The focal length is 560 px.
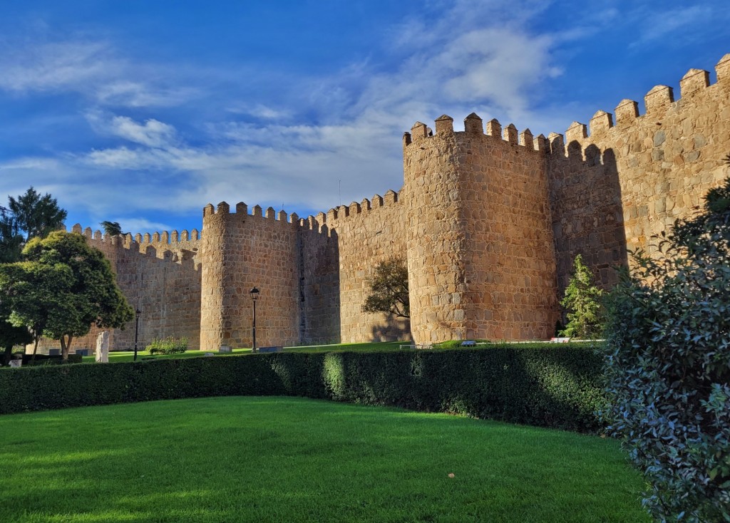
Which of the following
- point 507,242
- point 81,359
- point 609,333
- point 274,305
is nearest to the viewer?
point 609,333

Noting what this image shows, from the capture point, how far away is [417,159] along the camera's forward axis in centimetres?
1808

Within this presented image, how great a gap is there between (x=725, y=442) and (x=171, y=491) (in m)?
4.43

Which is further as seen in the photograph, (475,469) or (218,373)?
(218,373)

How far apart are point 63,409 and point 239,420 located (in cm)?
635

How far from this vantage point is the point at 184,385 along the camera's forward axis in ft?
48.7

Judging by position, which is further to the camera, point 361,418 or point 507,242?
point 507,242

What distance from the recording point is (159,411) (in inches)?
436

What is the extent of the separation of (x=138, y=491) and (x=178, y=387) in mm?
10161

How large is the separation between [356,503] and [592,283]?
14.6m

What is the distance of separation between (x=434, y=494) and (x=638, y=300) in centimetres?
262

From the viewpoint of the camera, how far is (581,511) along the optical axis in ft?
13.9

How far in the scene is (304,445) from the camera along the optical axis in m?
6.83

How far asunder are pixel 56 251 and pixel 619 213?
69.9 ft

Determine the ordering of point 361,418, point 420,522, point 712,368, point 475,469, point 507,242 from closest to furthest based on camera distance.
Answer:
point 712,368 < point 420,522 < point 475,469 < point 361,418 < point 507,242

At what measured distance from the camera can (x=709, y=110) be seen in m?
14.8

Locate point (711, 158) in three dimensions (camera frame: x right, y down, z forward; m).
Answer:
(9.08, -2.70, 14.62)

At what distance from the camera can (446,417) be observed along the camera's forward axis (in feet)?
30.5

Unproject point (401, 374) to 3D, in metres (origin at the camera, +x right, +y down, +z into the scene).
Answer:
(0.73, 2.25, 11.11)

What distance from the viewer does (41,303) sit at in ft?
70.2

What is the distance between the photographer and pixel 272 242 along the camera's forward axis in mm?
29844

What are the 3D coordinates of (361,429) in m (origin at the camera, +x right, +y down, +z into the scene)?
(-0.06, 2.38, 7.94)

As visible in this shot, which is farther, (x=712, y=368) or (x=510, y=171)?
(x=510, y=171)
